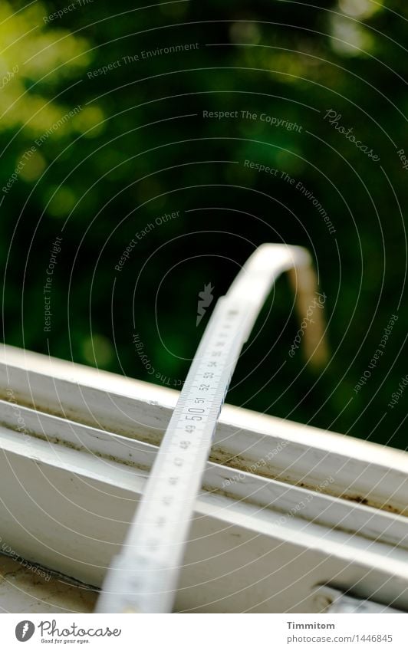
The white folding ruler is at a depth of 365 millimetres.
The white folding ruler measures 15 millimetres across.
